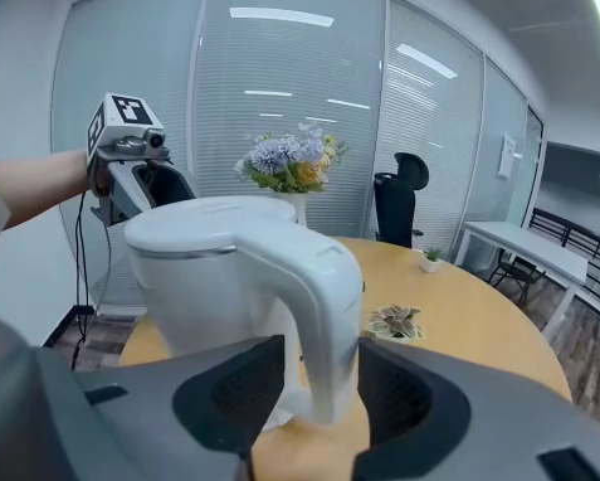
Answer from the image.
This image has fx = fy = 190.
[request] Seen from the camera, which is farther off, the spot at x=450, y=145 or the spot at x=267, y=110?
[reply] The spot at x=450, y=145.
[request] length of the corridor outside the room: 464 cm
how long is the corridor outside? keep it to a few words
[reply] 464 cm
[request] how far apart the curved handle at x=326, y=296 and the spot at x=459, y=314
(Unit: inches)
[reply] 19.5 in.
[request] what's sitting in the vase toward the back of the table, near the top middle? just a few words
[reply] a bouquet of flowers
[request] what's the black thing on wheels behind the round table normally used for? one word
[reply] sitting
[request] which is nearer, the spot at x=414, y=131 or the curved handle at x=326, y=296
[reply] The curved handle at x=326, y=296.
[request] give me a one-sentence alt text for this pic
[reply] a gripper reaches for the handle of a white kettle on a round wooden table in an office.
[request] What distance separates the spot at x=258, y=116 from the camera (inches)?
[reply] 35.7 in.
